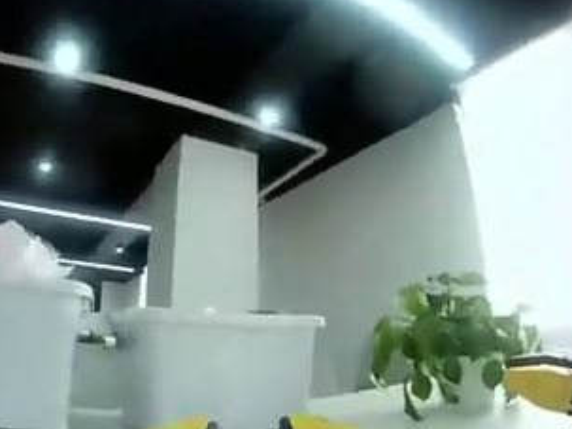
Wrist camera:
Query: quick q: the potted plant at x=446, y=341 farther from cam than the spot at x=567, y=318? Answer yes or no.
Result: No.
Query: What is the distance between the camera and the spot at x=299, y=361 in meters? A rough figure will do.
Result: 0.8 m.
Query: Report the point-to-point distance between the potted plant at x=446, y=341 and the spot at x=214, y=274. In meters, please. A rough figure will do.
Result: 2.4 m.
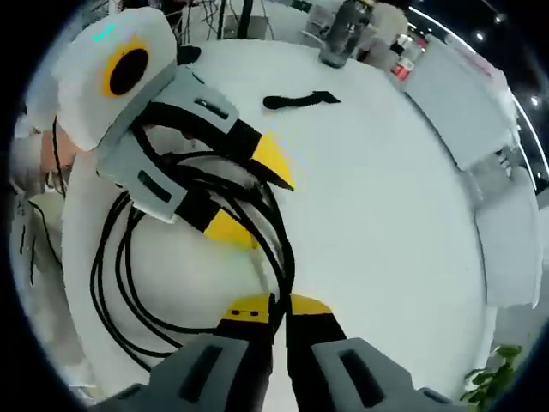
Query: quick q: the black strap at x=299, y=100 farther from cam than the spot at x=395, y=244? Answer yes or no.
Result: Yes.
Query: Report the point-to-point distance between the black strap at x=299, y=100 and the spot at x=395, y=244. In meters, please. A rough figure will do.
Result: 0.2 m.
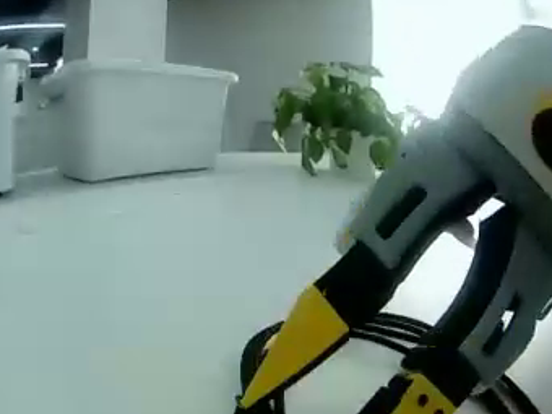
Query: quick q: the potted plant at x=332, y=124 farther from cam than the spot at x=245, y=338? Answer yes or no.
Result: Yes.
Query: Report the point-to-point distance between the spot at x=195, y=8 and the potted plant at x=332, y=124. In meters, please. A rough figure will do.
Result: 3.6 m.
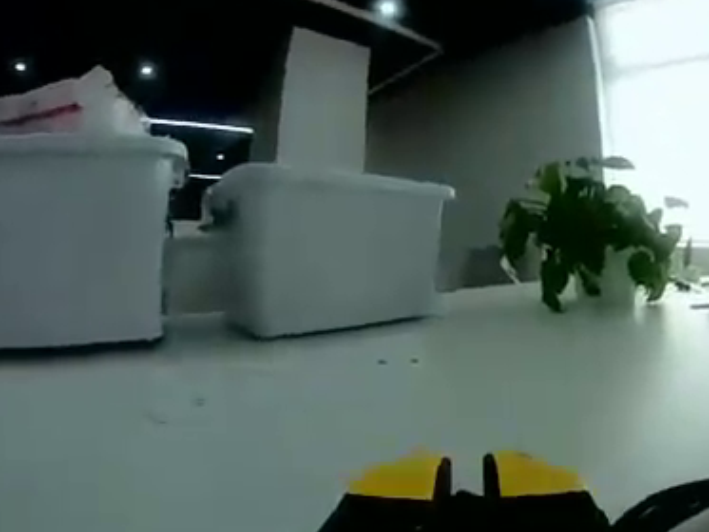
Query: quick q: the spot at x=143, y=320 farther from cam than the white desk at x=191, y=443? Answer yes or no.
Result: Yes.
Query: Report the point-to-point distance between the spot at x=143, y=320 and the white desk at x=191, y=443. In meters, please. A rough figure will do.
Result: 0.3 m.
